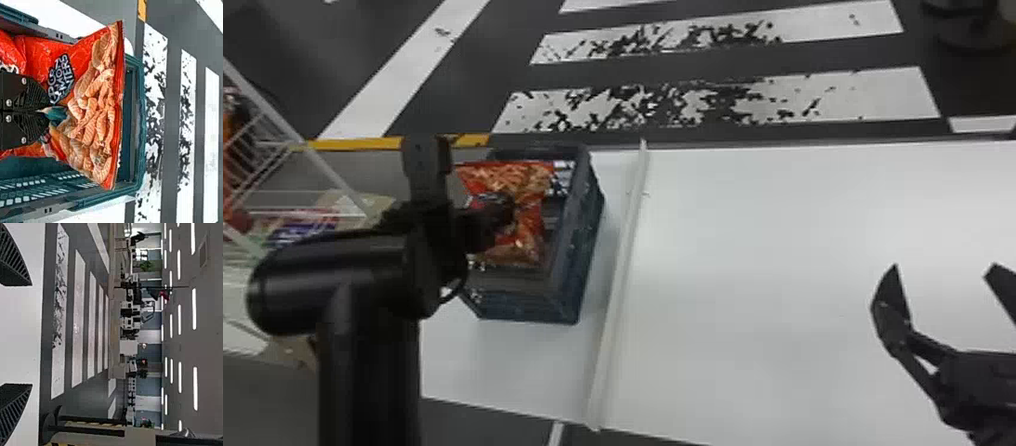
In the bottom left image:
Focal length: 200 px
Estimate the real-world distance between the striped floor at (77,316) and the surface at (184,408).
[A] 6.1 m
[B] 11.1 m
[A] 6.1 m
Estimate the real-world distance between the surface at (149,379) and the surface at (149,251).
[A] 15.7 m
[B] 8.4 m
[B] 8.4 m
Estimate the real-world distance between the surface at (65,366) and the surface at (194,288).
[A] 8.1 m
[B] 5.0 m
[B] 5.0 m
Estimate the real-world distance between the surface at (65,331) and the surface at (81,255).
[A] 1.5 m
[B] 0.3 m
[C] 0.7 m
[A] 1.5 m
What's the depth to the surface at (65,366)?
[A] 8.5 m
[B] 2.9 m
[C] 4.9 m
[B] 2.9 m
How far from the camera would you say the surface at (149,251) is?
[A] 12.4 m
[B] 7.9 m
[A] 12.4 m
